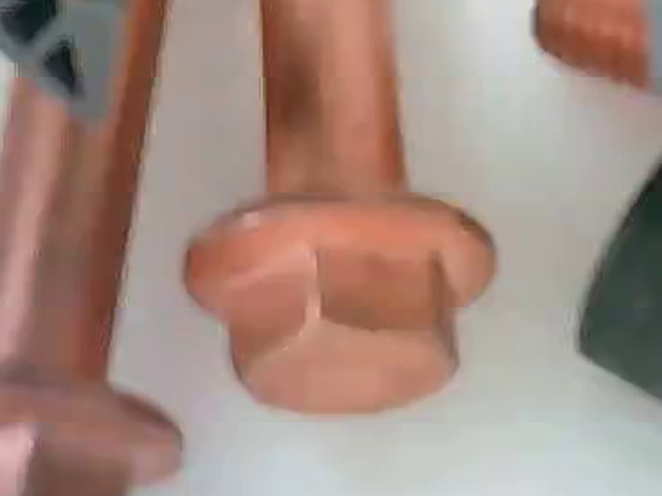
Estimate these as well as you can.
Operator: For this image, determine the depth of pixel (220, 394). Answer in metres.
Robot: 0.159
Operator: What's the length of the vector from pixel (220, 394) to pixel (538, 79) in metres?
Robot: 0.084
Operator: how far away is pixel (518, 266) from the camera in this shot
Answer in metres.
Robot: 0.146
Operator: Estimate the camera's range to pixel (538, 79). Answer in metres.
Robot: 0.136
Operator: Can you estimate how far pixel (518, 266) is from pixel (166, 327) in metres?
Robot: 0.067
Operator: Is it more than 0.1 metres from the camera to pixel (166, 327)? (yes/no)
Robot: yes
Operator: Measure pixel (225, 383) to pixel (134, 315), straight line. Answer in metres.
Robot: 0.022
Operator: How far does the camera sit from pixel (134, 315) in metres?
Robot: 0.156
